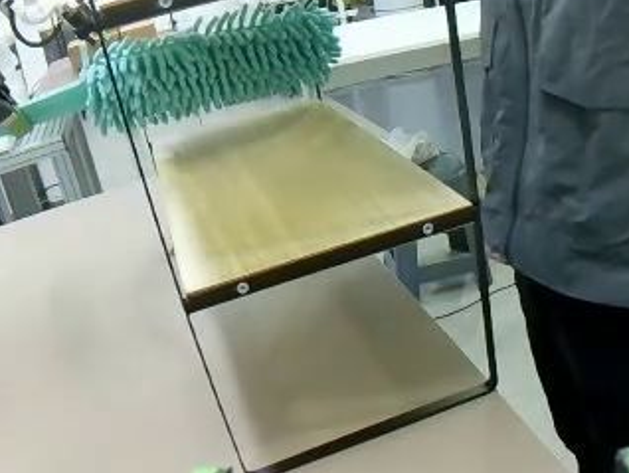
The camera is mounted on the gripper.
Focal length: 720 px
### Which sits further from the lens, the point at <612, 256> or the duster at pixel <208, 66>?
The duster at pixel <208, 66>

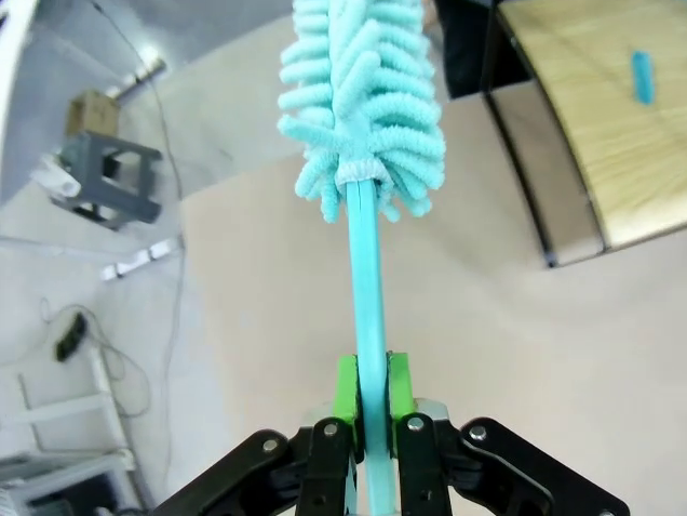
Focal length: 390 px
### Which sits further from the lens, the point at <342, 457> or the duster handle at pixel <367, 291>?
The duster handle at pixel <367, 291>

